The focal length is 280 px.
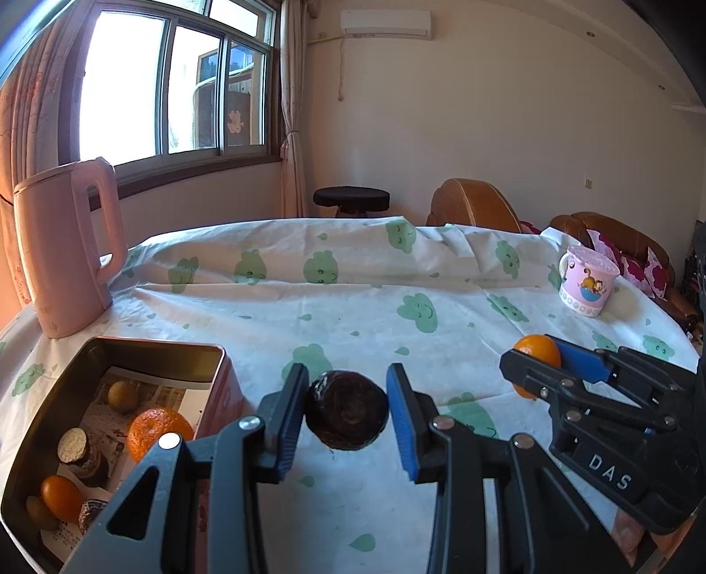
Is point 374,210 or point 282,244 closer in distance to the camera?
point 282,244

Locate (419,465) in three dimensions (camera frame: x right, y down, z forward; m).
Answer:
(0.018, 0.048, 0.060)

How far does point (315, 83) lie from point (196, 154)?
4.783ft

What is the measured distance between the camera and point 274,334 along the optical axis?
247 millimetres

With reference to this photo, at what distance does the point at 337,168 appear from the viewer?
2.379 metres

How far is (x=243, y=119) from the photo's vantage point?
5.506ft

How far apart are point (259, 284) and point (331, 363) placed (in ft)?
0.493

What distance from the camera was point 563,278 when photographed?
13.71 inches

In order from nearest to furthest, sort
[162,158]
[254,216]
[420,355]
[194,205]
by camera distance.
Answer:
[420,355] → [162,158] → [194,205] → [254,216]

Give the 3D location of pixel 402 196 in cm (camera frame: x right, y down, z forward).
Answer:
(45.6, -83.5, 239.4)

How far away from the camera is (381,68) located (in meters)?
1.852

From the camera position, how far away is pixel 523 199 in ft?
6.970

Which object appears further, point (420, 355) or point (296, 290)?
point (296, 290)

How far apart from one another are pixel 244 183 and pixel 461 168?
5.967 feet

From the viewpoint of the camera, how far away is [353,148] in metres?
2.271

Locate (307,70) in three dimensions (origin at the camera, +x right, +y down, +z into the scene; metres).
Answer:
(-0.404, -2.049, 1.943)

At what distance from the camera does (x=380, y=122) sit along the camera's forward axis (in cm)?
211.5

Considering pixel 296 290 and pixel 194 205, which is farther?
pixel 194 205

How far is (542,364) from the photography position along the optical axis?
0.364ft

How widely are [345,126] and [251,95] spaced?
88.7cm

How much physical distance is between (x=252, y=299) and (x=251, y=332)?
0.061 meters

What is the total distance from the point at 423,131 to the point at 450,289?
226.9cm

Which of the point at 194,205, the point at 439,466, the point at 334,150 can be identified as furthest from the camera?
the point at 334,150
